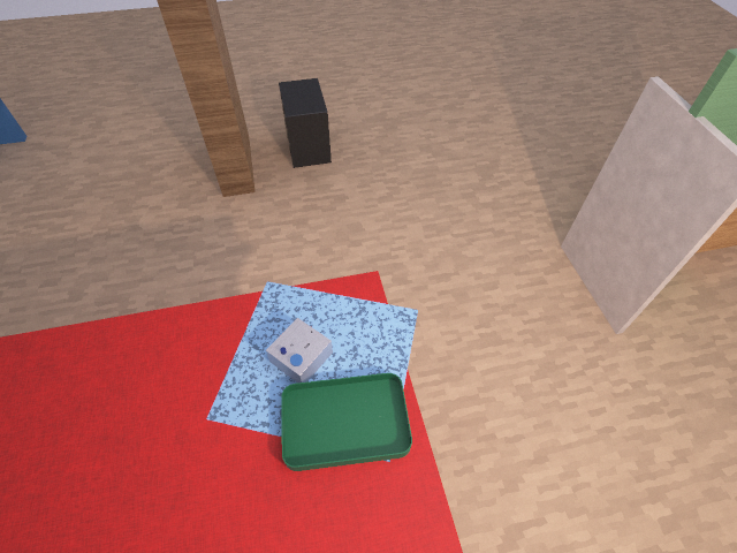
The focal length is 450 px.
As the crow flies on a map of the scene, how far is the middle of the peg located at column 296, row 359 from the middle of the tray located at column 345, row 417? 17.0 centimeters
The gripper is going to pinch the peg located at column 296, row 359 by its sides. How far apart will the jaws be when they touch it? 2.9 centimeters
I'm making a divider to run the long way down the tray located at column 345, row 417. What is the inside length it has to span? 27.7 centimeters
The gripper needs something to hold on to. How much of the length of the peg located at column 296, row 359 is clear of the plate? 0.7 centimeters
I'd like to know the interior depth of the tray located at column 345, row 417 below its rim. 3.1 centimeters
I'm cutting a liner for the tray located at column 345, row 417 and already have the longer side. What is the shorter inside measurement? 18.3 centimeters
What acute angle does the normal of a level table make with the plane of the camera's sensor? 53°
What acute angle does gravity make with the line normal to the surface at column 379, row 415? 0°
